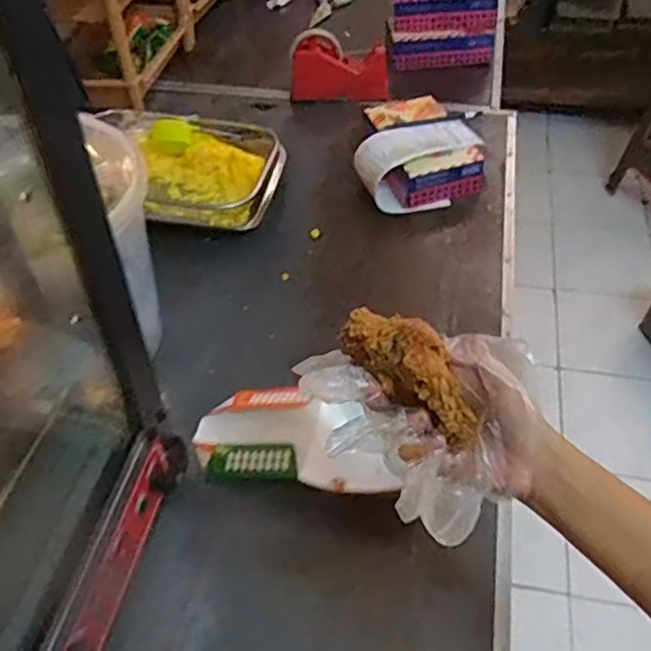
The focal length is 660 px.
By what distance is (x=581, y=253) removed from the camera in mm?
1942

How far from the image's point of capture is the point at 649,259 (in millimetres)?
1956

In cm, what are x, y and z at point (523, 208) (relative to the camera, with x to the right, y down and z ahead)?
(61.5, -36.1, 205.9)

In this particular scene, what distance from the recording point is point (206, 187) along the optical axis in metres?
0.952

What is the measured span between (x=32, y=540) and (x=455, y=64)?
1063mm

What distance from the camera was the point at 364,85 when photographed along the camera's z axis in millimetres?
1084

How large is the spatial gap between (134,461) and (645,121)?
6.626 feet

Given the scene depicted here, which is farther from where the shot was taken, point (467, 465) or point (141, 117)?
point (141, 117)

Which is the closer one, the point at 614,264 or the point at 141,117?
the point at 141,117

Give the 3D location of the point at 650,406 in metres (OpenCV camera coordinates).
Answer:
(0.774, 0.192, 1.583)

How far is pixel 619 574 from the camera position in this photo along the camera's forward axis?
0.396 metres

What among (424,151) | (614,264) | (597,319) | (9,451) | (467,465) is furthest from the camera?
(614,264)

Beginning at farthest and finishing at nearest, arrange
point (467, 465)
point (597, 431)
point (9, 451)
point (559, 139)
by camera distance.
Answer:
1. point (559, 139)
2. point (597, 431)
3. point (9, 451)
4. point (467, 465)

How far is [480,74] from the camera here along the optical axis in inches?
47.47

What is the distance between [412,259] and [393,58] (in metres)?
0.542

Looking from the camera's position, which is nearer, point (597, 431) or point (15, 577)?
point (15, 577)

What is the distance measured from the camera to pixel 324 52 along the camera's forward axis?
1.090 metres

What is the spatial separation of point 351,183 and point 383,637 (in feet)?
2.046

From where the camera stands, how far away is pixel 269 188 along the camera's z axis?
2.969 feet

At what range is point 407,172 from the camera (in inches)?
35.01

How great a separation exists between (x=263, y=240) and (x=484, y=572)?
50.9cm

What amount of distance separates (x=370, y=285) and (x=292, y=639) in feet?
1.376

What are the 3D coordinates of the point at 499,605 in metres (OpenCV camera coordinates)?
(0.145, 0.232, 0.551)
